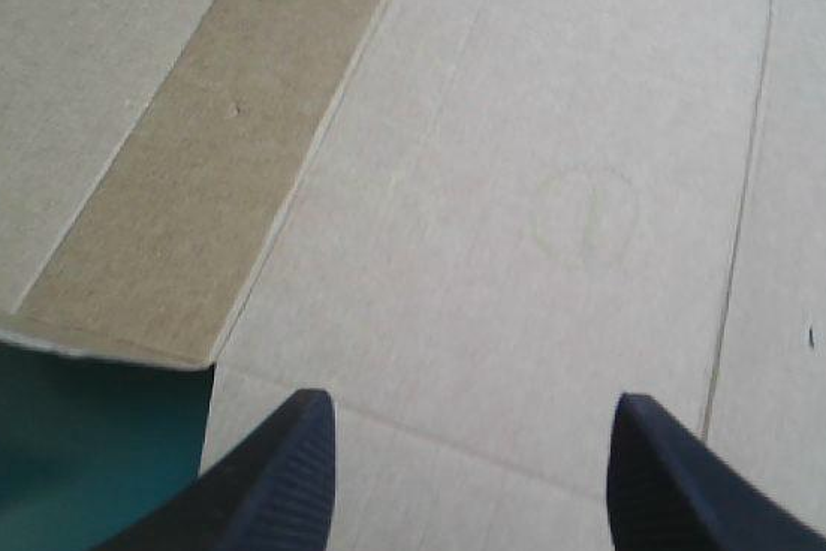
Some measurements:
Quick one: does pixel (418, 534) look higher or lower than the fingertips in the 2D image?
Pixel (418, 534) is lower in the 2D image.
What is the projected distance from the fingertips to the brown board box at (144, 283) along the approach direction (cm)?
The brown board box at (144, 283) is 18.1 cm ahead.
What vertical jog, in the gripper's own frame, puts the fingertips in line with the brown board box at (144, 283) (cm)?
The TCP, moving up or down in the end effector's frame to center on the brown board box at (144, 283), needs to go 4.9 cm down.
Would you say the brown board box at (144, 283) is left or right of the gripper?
Left, no doubt.
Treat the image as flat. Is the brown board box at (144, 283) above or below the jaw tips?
In the image, the brown board box at (144, 283) is above the jaw tips.
